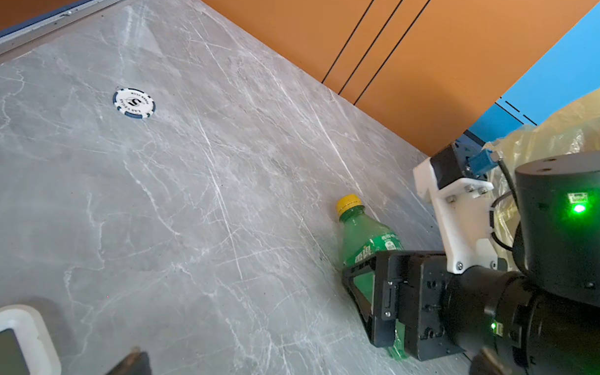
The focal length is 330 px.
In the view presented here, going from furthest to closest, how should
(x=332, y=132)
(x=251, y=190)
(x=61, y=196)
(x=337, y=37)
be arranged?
(x=337, y=37)
(x=332, y=132)
(x=251, y=190)
(x=61, y=196)

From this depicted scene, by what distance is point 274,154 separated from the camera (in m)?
0.421

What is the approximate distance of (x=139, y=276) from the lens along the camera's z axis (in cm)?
26.0

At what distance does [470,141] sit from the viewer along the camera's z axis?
636 mm

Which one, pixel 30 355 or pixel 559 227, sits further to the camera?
pixel 30 355

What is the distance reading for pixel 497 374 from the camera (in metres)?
0.082

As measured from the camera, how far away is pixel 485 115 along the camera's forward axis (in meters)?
0.598

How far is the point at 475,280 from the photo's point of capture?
0.733ft

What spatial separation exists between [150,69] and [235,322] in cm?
29.4

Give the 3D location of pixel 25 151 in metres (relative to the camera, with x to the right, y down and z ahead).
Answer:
(-0.219, -0.027, 0.273)

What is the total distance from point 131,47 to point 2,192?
226 millimetres

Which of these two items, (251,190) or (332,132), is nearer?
(251,190)

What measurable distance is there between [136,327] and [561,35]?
662 mm

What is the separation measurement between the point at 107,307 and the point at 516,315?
0.264 metres

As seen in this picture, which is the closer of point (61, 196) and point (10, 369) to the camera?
point (10, 369)

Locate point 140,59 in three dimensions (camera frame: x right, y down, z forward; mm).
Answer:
(-190, -143, 402)

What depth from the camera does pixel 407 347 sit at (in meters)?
0.236

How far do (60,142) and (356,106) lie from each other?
47.7cm

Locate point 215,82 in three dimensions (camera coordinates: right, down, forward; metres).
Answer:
(-0.113, -0.132, 0.449)

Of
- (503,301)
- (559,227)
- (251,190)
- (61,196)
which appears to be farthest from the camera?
(251,190)

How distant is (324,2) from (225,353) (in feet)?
1.630

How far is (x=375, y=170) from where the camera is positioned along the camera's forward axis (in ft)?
1.704

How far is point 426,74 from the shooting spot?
57.3 cm
